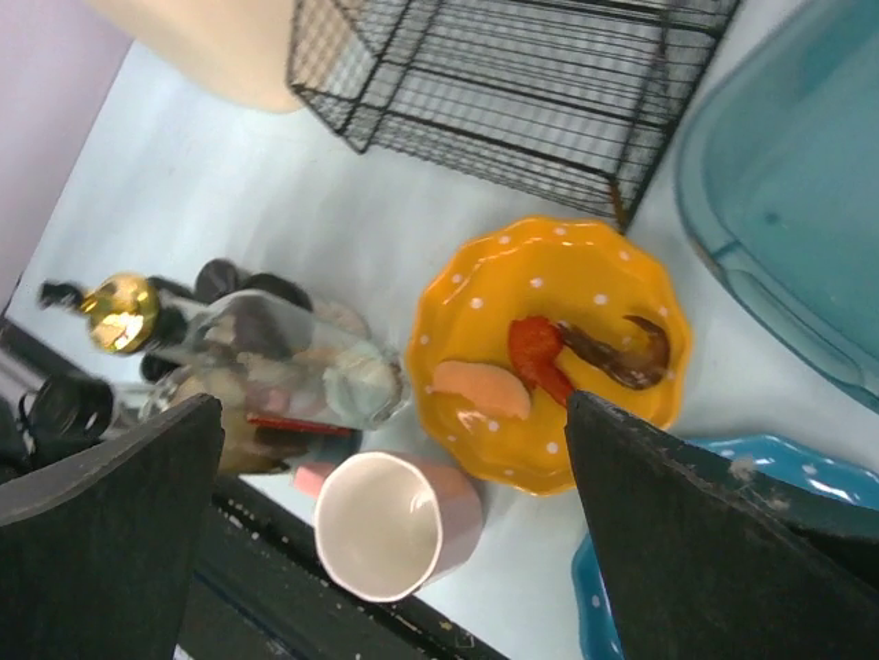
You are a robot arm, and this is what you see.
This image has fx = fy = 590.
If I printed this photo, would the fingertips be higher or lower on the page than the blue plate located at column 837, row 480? The fingertips are higher in the photo.
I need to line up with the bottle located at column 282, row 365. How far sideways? Just about 6.4 cm to the left.
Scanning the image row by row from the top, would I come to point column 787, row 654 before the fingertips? No.
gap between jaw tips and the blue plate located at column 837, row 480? Something like 30.8 cm.
